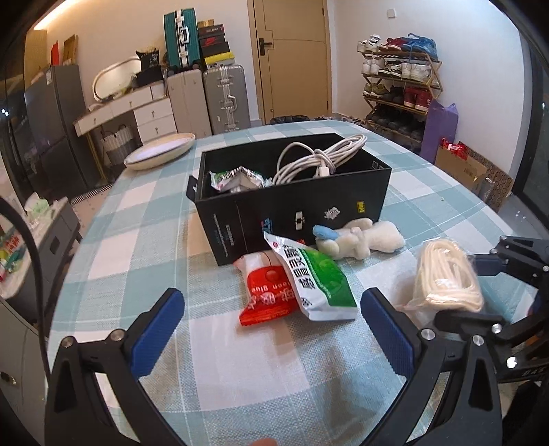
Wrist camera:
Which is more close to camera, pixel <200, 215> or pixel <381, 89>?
pixel <200, 215>
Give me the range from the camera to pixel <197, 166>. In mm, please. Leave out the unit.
387
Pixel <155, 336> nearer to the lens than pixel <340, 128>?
yes
